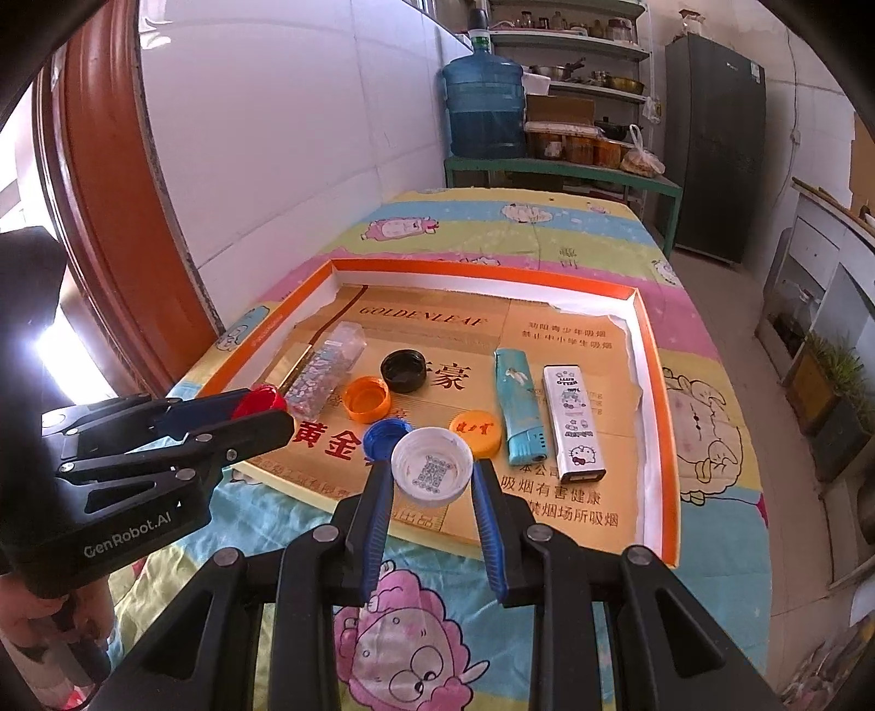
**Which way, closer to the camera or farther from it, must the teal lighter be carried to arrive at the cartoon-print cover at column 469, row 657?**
closer

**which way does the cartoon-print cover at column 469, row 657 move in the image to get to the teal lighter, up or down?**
up

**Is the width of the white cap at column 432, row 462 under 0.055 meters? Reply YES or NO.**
YES

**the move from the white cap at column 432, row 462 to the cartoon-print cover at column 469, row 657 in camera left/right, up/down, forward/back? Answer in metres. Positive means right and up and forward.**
(0.016, -0.091, -0.016)

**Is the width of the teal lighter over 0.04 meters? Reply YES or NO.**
NO

